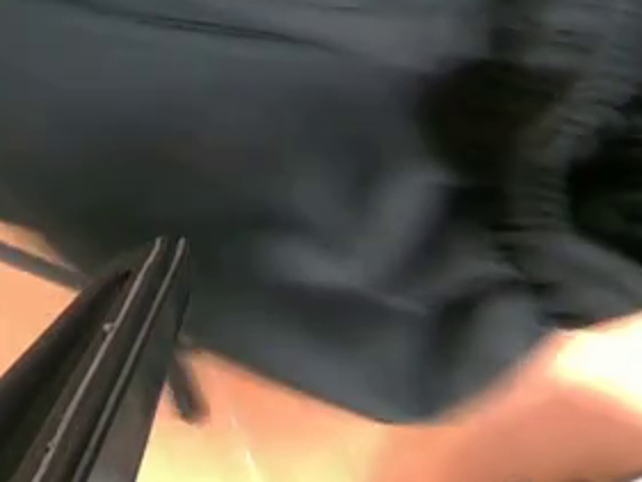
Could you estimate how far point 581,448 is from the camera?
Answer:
1137mm
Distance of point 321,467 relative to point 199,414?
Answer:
232mm
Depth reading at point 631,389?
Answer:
1150mm
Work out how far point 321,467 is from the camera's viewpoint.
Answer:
1220mm
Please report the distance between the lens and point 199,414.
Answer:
1293mm
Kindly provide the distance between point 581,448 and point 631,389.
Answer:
129mm
